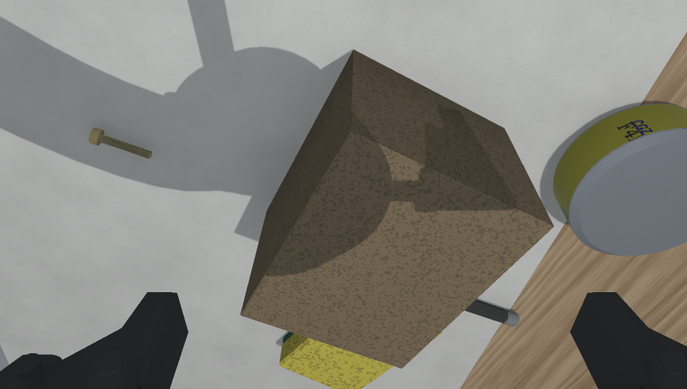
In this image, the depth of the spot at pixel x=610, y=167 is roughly 9.1 inches.
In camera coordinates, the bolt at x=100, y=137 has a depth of 10.3 inches.
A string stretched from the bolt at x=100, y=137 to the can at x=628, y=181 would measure 11.3 inches.
